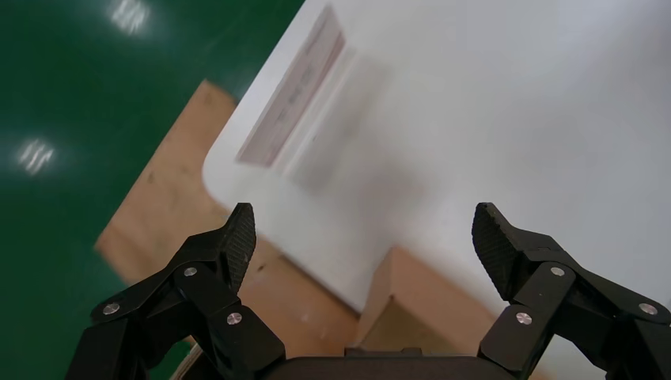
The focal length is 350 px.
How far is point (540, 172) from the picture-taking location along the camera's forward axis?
0.28 meters

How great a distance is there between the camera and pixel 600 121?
0.904 ft

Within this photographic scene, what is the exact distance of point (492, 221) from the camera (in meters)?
0.14

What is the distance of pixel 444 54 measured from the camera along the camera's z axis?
0.950 feet

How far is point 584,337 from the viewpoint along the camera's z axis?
0.328ft

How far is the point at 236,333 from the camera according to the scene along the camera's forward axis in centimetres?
8.1

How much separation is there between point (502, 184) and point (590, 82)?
0.11 meters

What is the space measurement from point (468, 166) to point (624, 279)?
152 millimetres

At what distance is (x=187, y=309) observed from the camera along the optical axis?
0.327 ft

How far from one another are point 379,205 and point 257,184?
110 mm

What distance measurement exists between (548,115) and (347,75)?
0.17m

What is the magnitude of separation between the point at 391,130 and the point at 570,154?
0.15 meters

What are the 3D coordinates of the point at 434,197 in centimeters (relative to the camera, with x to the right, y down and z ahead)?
(8.3, 0.3, 29.2)

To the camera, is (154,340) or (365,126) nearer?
(154,340)

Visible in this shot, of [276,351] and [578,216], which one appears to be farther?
[578,216]

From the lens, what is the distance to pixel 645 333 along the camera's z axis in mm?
83

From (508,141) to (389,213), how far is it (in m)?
0.12

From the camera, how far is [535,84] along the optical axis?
0.28 metres

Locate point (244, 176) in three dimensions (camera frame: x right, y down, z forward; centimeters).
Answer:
(-8.3, -1.6, 31.0)

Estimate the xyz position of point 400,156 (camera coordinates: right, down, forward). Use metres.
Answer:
(0.055, -0.032, 0.294)

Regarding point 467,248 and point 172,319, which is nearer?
point 172,319
